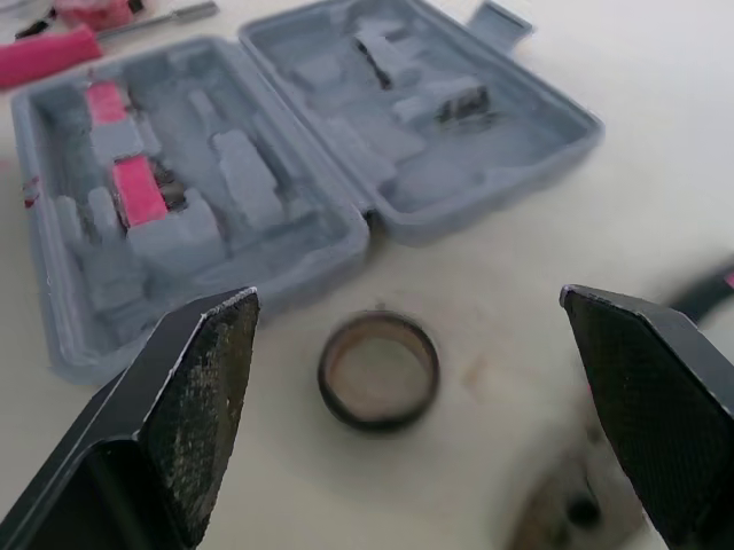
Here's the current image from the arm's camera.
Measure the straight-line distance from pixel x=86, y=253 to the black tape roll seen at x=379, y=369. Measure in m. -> About 0.133 m apart.
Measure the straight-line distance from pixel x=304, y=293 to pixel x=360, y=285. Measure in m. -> About 0.023 m apart.
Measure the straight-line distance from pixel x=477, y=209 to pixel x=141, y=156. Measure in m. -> About 0.158 m apart.
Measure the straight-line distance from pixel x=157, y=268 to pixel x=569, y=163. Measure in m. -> About 0.189 m apart.
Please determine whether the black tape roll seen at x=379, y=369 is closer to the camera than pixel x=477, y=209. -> Yes.
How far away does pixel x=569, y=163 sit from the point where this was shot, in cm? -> The camera is 20.9 cm from pixel x=569, y=163.
